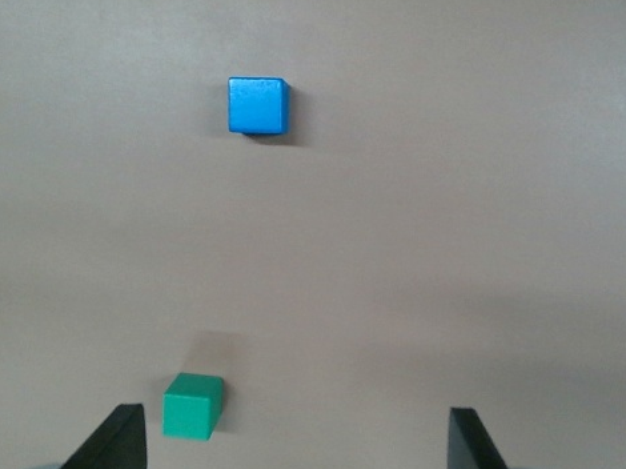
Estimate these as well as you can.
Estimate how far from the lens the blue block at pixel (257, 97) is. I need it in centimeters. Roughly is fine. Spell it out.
Forty-seven centimetres.

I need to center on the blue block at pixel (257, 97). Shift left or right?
Left.

